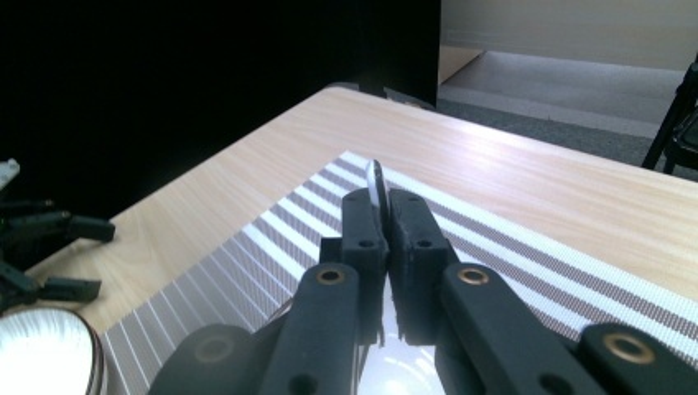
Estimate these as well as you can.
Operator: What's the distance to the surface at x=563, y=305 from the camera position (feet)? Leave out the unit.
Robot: 0.8
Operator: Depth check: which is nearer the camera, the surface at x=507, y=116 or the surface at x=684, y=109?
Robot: surface at x=684, y=109
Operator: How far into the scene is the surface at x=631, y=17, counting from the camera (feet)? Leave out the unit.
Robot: 3.6
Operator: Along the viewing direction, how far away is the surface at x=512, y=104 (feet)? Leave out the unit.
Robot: 5.2
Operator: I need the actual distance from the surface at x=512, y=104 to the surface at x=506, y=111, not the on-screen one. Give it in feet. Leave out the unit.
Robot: 0.2
